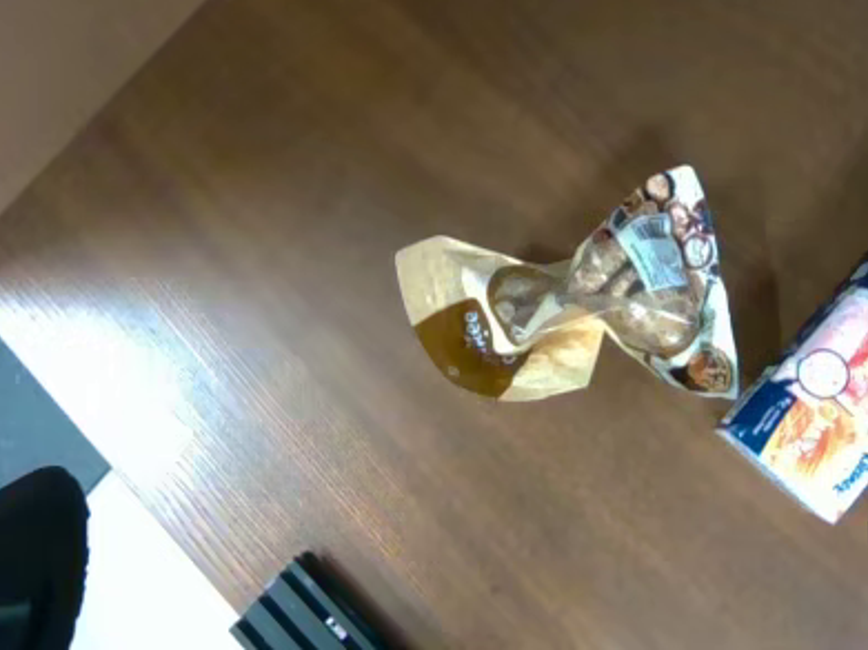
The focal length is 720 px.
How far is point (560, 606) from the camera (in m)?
0.448
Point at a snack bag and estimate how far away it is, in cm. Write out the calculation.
Position in the image: (509, 318)
Opposite edges: (427, 351), (720, 278)
Apparent span = sqrt((720 - 427)**2 + (351 - 278)**2) = 302 px
True span ~ 18.3 cm
Depth = focal length * true span / apparent span = 720 * 18.3 / 302 = 43.6 cm
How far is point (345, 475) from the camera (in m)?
0.483
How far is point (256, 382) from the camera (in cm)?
50.4
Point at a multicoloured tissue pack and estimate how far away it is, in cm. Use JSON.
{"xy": [846, 393], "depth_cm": 39.7}
